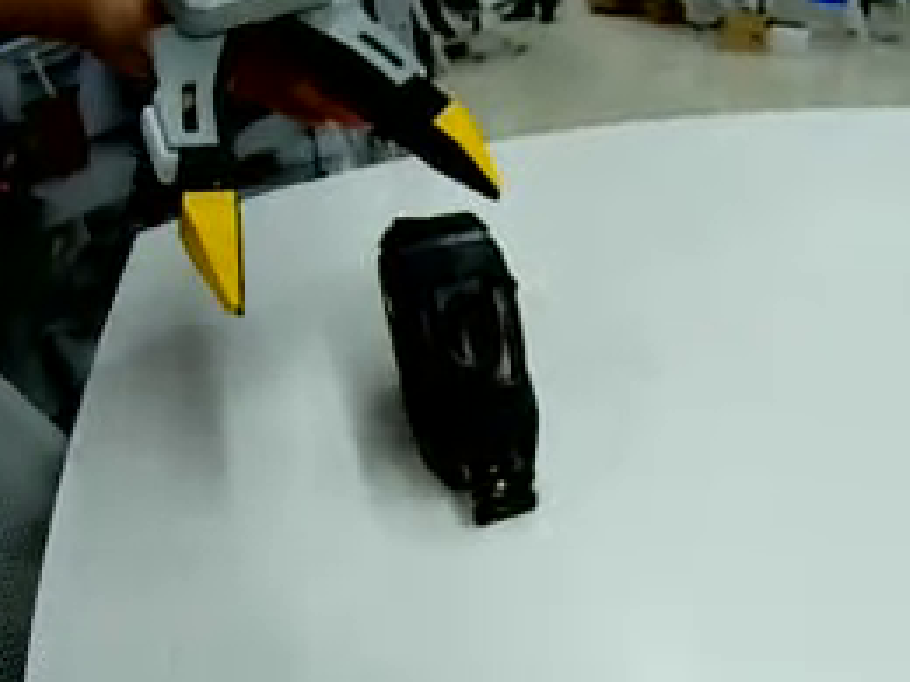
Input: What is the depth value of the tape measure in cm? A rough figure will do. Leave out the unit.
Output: 26
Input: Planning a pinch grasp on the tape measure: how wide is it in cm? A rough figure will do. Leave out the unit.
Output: 5
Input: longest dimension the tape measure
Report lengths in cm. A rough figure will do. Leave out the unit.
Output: 12
